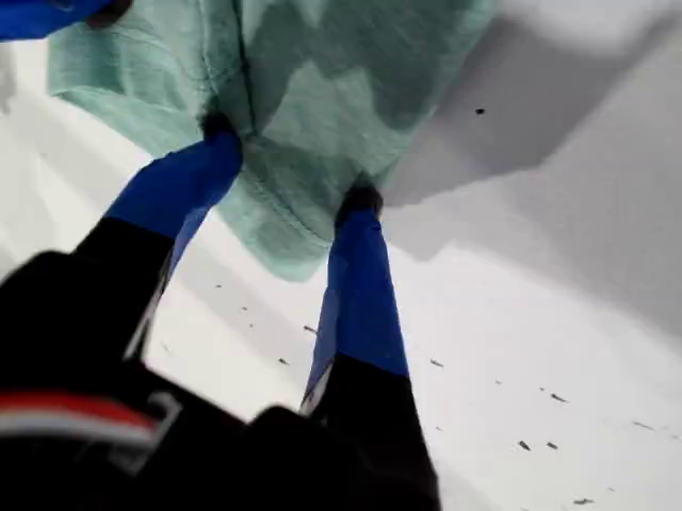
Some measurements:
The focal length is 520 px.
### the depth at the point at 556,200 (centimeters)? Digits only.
13.5

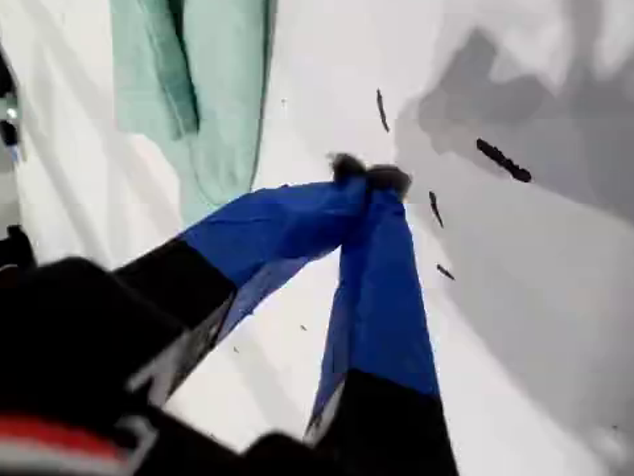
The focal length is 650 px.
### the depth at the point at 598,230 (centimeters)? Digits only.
15.4

